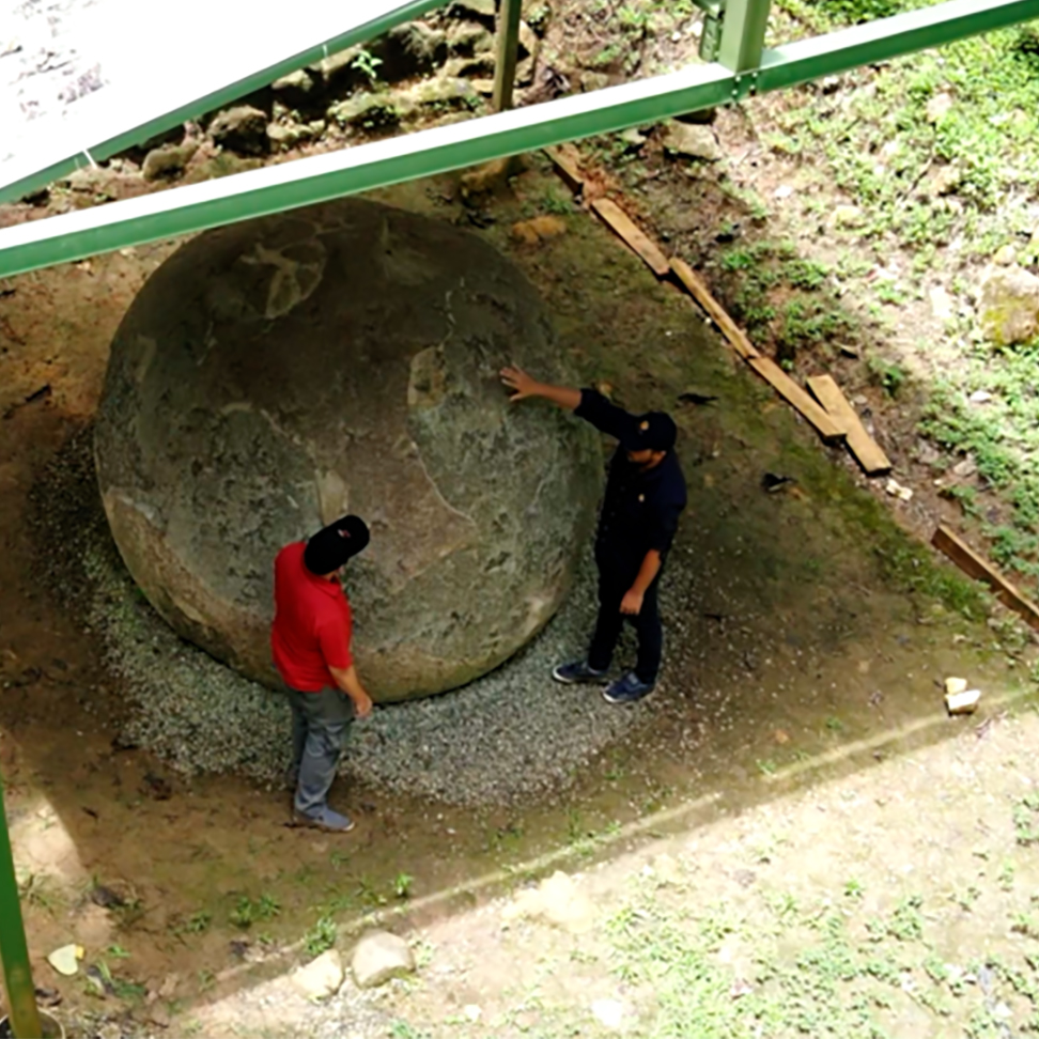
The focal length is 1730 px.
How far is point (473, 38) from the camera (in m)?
10.031
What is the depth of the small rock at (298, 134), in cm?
956.2
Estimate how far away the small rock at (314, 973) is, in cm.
569.5
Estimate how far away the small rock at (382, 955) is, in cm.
572.7
